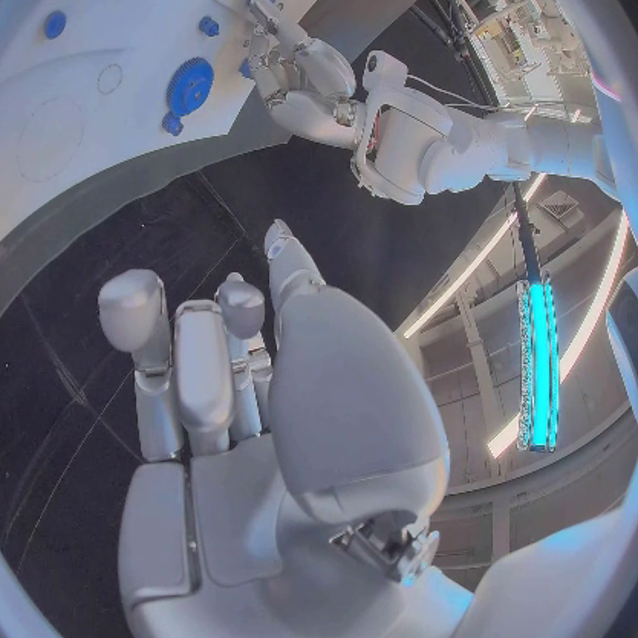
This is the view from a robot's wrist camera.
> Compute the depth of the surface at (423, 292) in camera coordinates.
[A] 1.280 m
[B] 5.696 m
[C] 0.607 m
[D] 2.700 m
A
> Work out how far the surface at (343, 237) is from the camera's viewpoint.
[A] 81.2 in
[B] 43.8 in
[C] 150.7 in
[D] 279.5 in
B
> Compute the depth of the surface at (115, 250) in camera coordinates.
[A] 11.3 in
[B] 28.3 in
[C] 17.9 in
C
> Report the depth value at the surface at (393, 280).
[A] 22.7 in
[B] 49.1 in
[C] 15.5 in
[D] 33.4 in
B
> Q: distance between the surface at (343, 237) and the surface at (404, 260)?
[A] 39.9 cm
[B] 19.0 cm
A
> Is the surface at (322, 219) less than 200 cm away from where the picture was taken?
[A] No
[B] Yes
B
